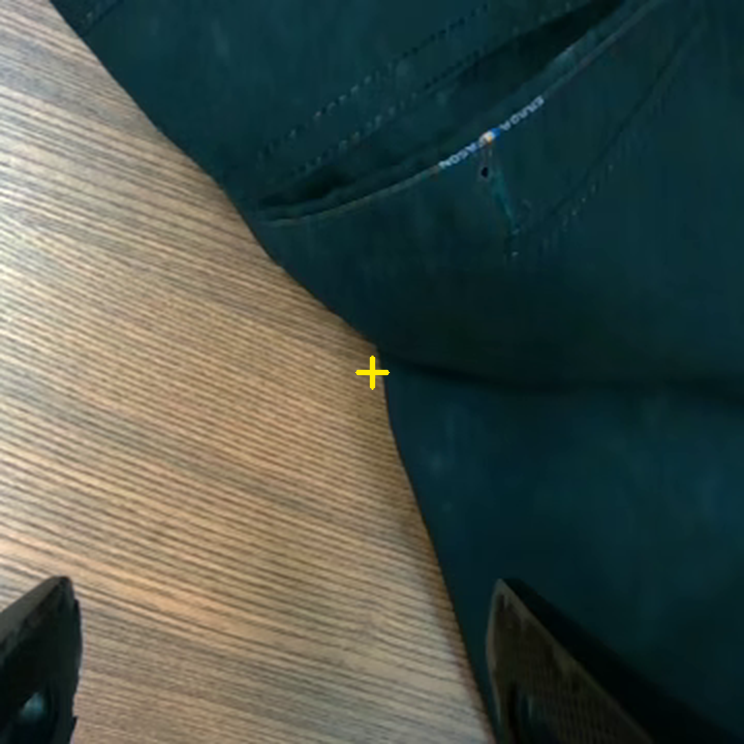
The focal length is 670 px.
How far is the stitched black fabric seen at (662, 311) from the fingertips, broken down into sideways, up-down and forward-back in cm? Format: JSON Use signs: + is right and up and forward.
{"right_cm": 9.1, "up_cm": 1.5, "forward_cm": 8.1}

